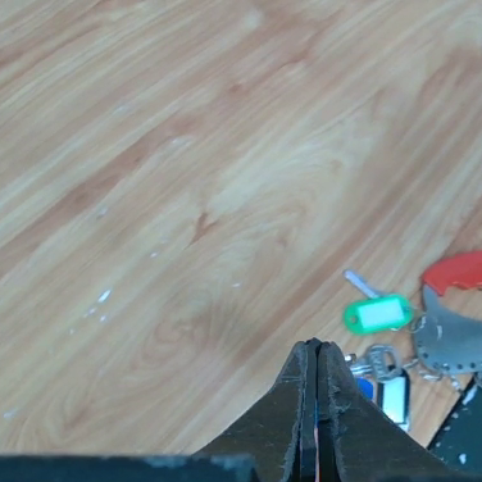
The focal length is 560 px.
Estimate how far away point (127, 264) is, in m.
0.333
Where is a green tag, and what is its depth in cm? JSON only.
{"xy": [385, 313], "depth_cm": 37.2}
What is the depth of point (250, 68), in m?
0.404
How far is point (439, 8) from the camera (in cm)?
48.5
